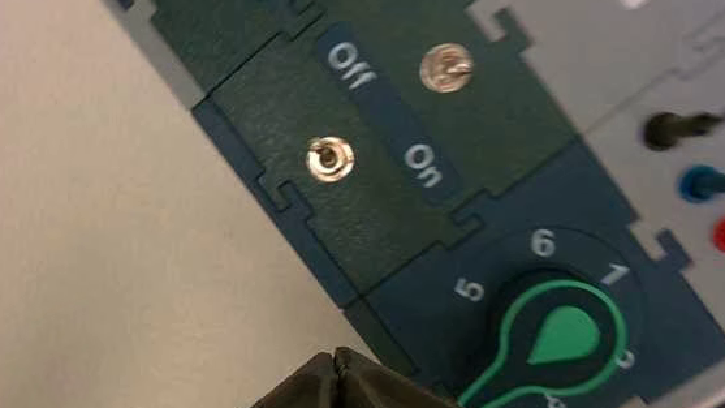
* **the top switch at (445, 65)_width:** 0.019 m.
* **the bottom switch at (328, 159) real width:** 0.018 m.
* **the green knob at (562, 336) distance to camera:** 0.189 m.
